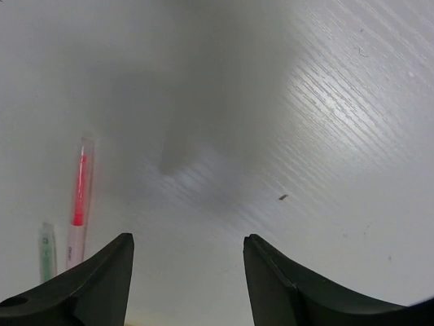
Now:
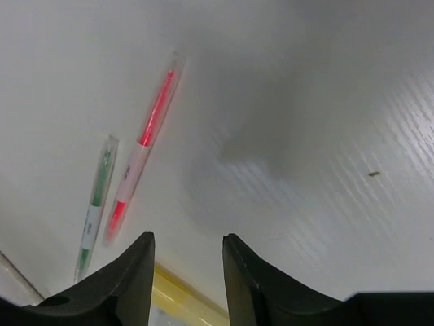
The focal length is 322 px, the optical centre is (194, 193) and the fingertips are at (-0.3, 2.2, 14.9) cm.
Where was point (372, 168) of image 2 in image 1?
[280, 192]
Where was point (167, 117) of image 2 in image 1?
[92, 194]
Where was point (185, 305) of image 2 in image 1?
out of view
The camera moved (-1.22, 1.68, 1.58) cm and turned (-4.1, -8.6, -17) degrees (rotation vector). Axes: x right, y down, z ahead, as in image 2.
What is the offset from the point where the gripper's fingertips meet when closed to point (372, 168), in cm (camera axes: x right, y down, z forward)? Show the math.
Match in image 1: (280, 192)
Lens distortion: small
Corrected for the turn = (280, 192) rotated by (4.1, 8.6, 17) degrees = (333, 203)
Disparity in x = 333 − 372 = -39 px
Pixels from centre = 333 − 194 = 139 px
Depth = (focal length × move right − pixels from centre × move ahead) ÷ disparity = (322 × (-1.22) − 139 × 1.58) ÷ (-39) = (-392.84 − 219.62) ÷ (-39) = -612.46 ÷ (-39) = 15.7 cm
Right of the camera = (x − centre x) × depth ÷ focal length = (372 − 194) × 15.7 ÷ 322 = 8.7 cm
Down from the camera = (y − centre y) × depth ÷ focal length = (168 − 193) × 15.7 ÷ 322 = -1.2 cm
Offset = (right, down, depth) − fingertips = (8.7, -1.2, 15.7) − (-0.3, 2.2, 14.9) = (9.0, -3.4, 0.8) cm
Between the fingers? no
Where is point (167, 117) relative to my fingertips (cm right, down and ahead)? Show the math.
Match in image 1: (92, 194)
Lens distortion: small
Corrected for the turn = (92, 194) rotated by (4.1, 8.6, 17) degrees = (149, 150)
Disparity in y = 150 − 117 = 33 px
Pixels from centre = 150 − 193 = -43 px
Depth = (focal length × move down − pixels from centre × move ahead) ÷ disparity = (322 × 1.68 − (-43) × 1.58) ÷ 33 = (540.96 − (-67.94)) ÷ 33 = 608.9 ÷ 33 = 18.5 cm
Right of the camera = (x − centre x) × depth ÷ focal length = (167 − 194) × 18.5 ÷ 322 = -1.6 cm
Down from the camera = (y − centre y) × depth ÷ focal length = (117 − 193) × 18.5 ÷ 322 = -4.4 cm
Offset = (right, down, depth) − fingertips = (-1.6, -4.4, 18.5) − (-0.3, 2.2, 14.9) = (-1.3, -6.6, 3.6) cm
Between the fingers? no
